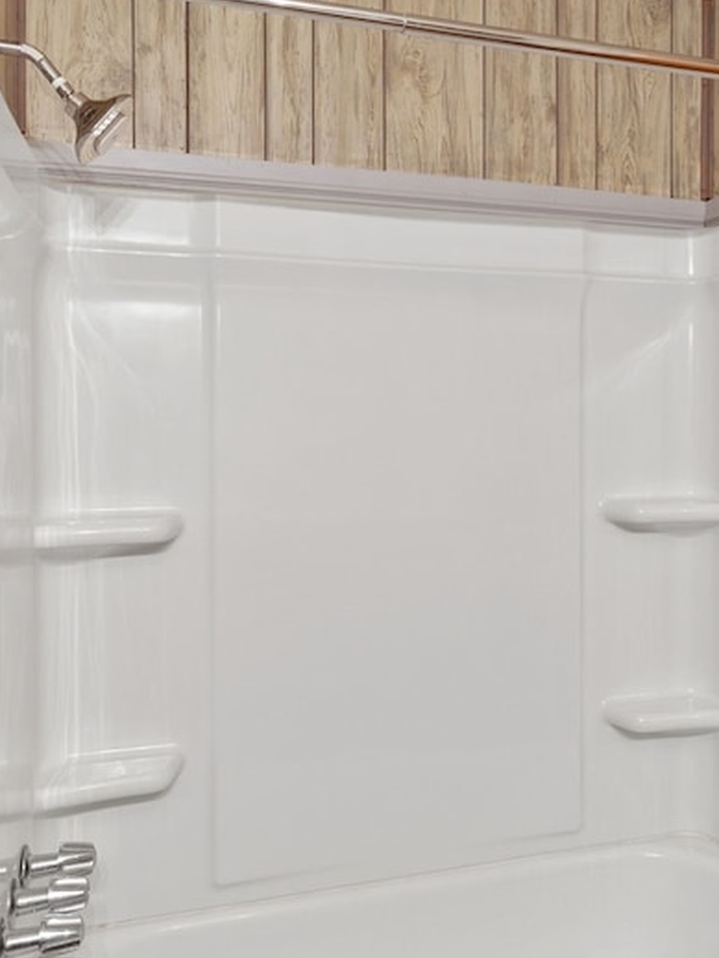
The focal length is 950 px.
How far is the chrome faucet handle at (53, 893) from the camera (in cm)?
115.6
